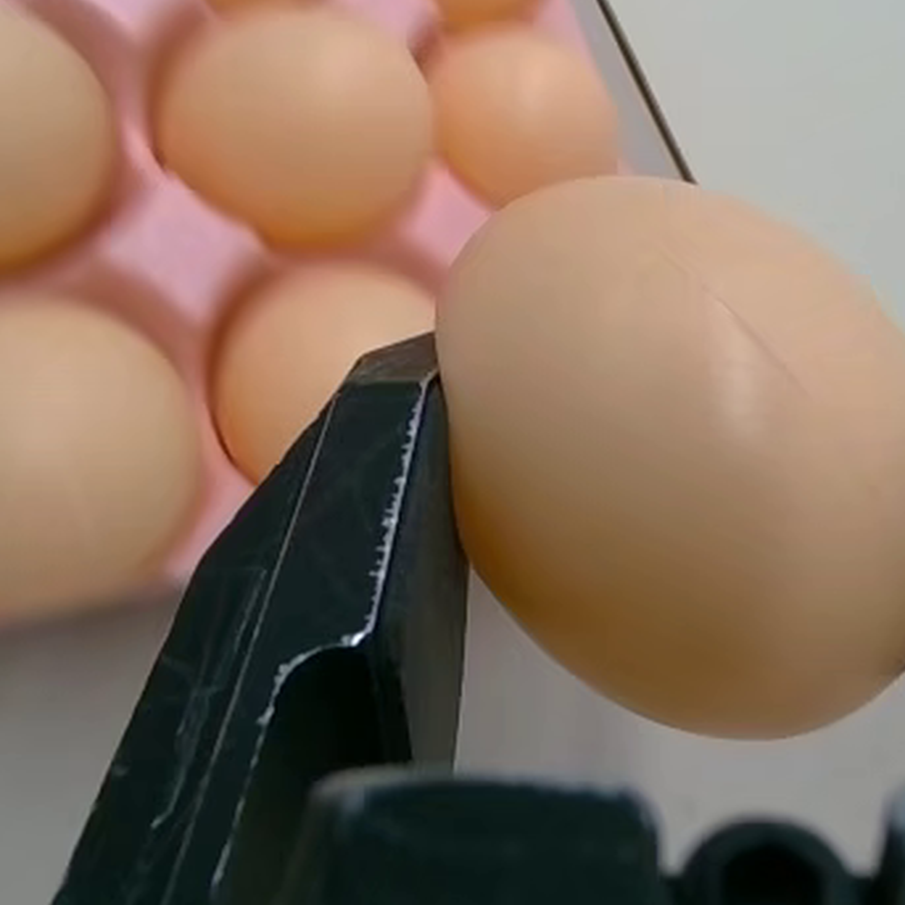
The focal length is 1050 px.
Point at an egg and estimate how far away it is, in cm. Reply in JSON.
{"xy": [703, 441], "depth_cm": 7.4}
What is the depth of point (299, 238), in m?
0.17
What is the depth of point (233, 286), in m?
0.16
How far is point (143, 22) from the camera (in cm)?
17.0
